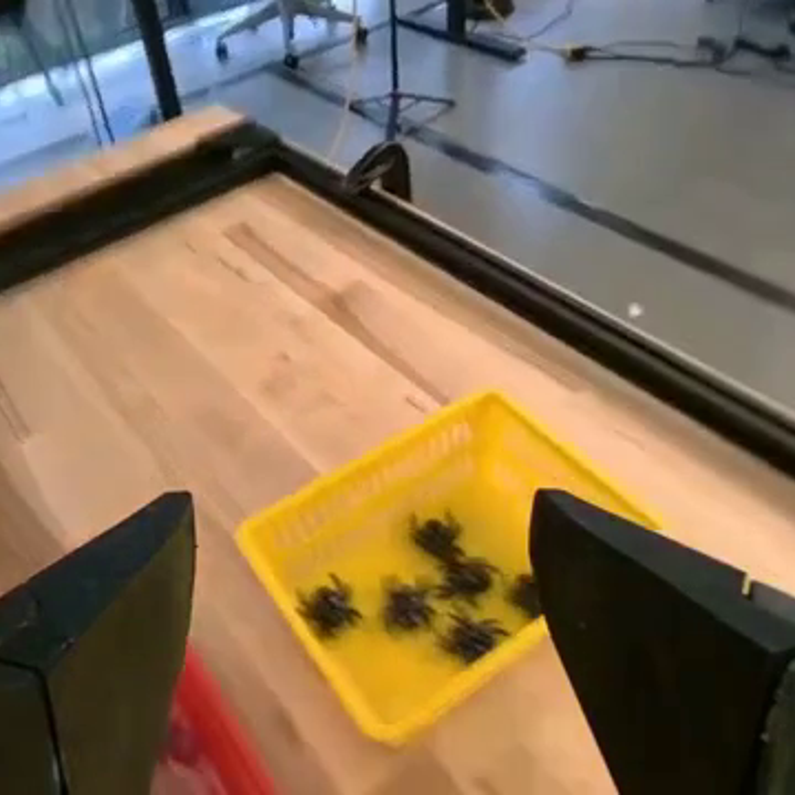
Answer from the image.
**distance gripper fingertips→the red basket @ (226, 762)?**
The red basket is 22.3 cm away.

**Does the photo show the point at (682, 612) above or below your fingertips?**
In the photo, the point at (682, 612) is below the fingertips.

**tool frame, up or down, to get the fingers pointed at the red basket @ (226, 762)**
Go down.

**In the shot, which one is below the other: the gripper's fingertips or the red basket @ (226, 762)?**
In the shot, the red basket @ (226, 762) is below the gripper's fingertips.

